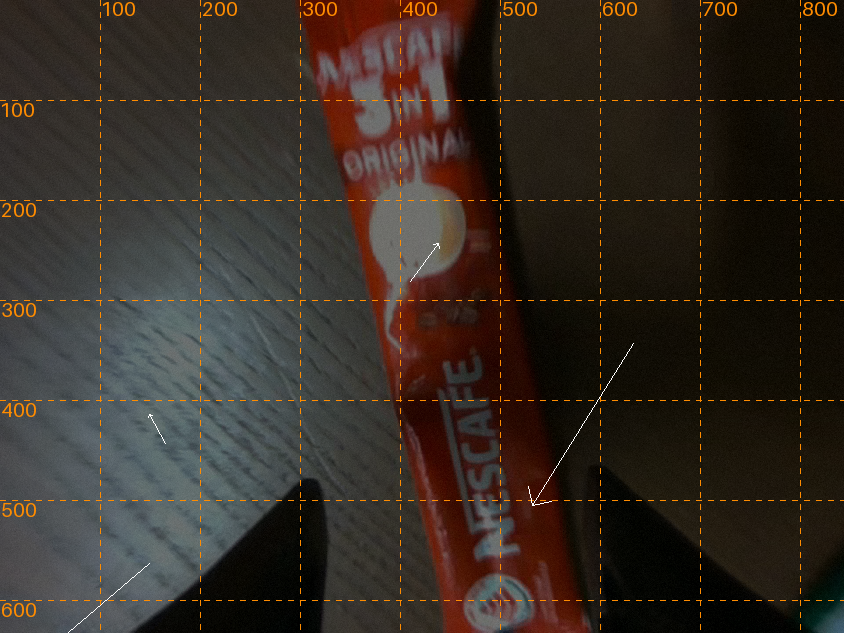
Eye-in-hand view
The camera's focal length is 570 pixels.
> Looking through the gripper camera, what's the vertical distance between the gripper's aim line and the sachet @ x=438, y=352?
Up by 0.9 inches.
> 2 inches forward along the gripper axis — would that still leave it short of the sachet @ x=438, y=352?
Nope.
